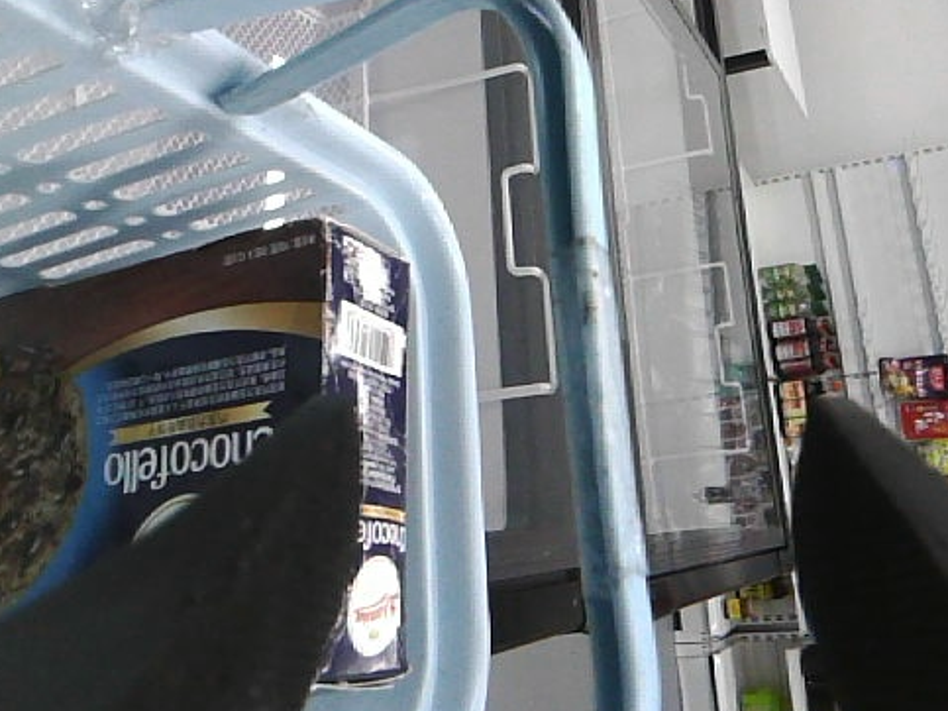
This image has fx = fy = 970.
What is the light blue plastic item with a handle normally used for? Carrying shopping items
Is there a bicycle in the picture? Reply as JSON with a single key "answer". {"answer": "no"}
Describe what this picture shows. A dark gripper is close to a light blue basket holding a navy and brown Chocofello box, with a glass-fronted cabinet and shelves of packaged goods behind.
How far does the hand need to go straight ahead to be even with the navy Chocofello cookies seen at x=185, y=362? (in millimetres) About 144 mm.
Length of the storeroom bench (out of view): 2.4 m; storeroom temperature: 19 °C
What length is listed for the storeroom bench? 2.4 m
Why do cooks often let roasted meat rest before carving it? Resting helps the meat hold on to its juices when it is cut.
